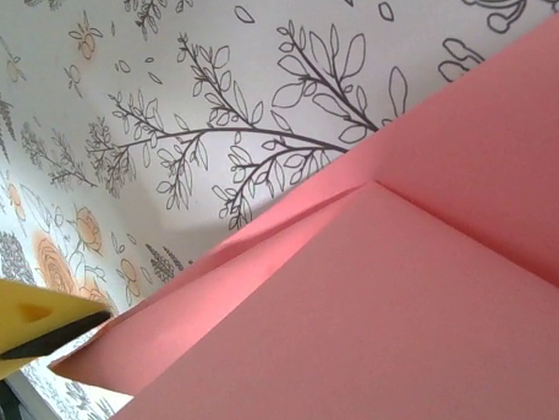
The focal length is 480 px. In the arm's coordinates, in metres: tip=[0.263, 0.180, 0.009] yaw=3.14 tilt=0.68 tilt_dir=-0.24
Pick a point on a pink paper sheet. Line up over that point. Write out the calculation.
Pink paper sheet: pixel (398, 338)
Where the gripper would land: (359, 338)
Gap right in the picture: about 0.023 m
Gap up in the picture: about 0.024 m
Picture right, in the arm's axes = (cos(yaw), sin(yaw)) = (cos(3.14), sin(3.14)) = (-1.000, 0.002)
Picture up, in the arm's axes = (-sin(yaw), cos(yaw)) = (-0.002, -1.000)
Move = gap right * picture right + gap up * picture up = 0.023 * (-1.000, 0.002) + 0.024 * (-0.002, -1.000) = (-0.023, -0.024) m
Target = tip + move = (0.263, 0.180) + (-0.023, -0.024) = (0.240, 0.156) m
Length of the move = sqrt((-0.023)^2 + (-0.024)^2) = 0.033 m
Lined up to begin with (within 0.02 m)? 0.033 >= 0.02, so no
